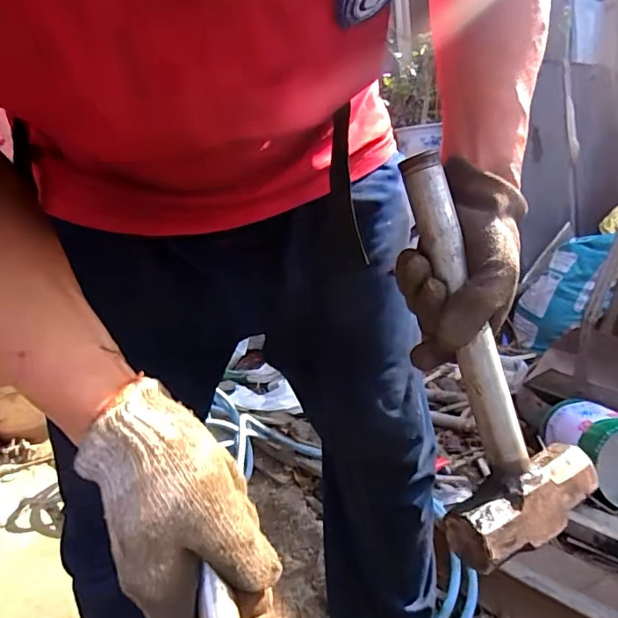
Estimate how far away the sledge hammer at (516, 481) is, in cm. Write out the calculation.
Edge pixels: (433, 151), (484, 575)
Physical size parallel to the image plane ≈ 34.9 cm
Size in pixels = sqrt((484 - 433)^2 + (575 - 151)^2) = 427 px
Focal length ≈ 490 px
Depth = focal length * physical size / size in pixels = 490 * 34.9 / 427 = 40.0 cm
